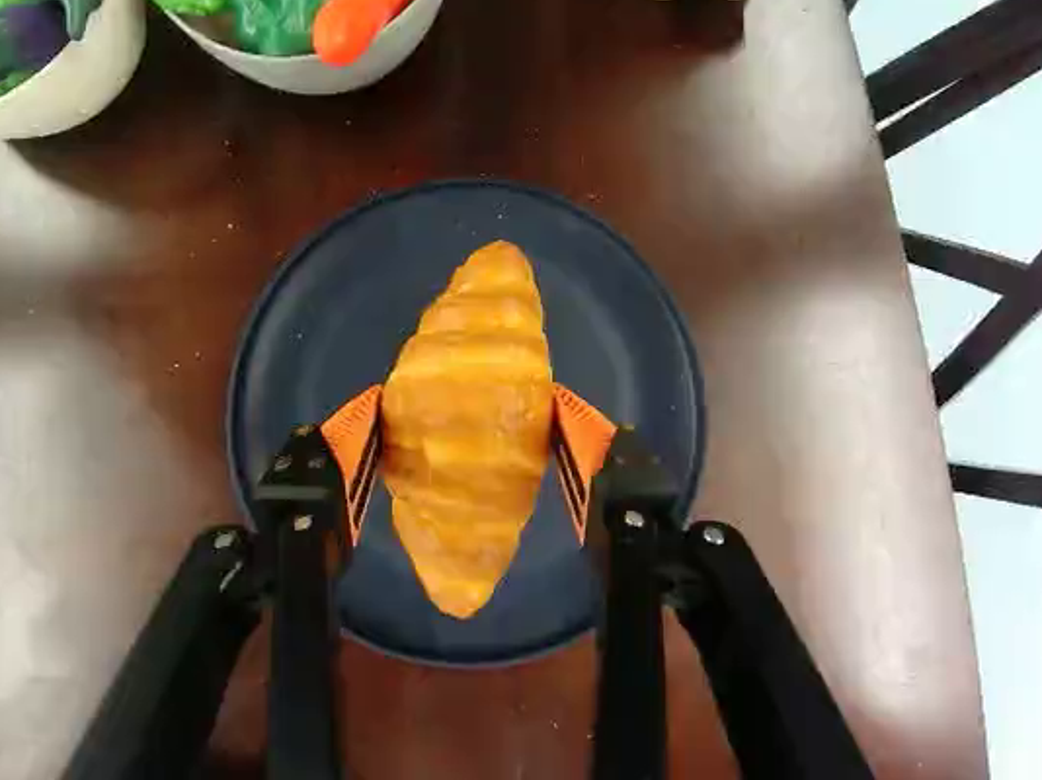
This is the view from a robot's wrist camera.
Prompt: Measured from the camera's view, what's the offset of the croissant at (467, 394) from the round dark plate at (340, 307) in left/right, up/down and forward/back? Roughly is fine.
Response: 72 millimeters right, 36 millimeters down and 102 millimeters back

Prompt: if the fingers only open to 20 millimeters, is the croissant narrow enough for them?
Response: no

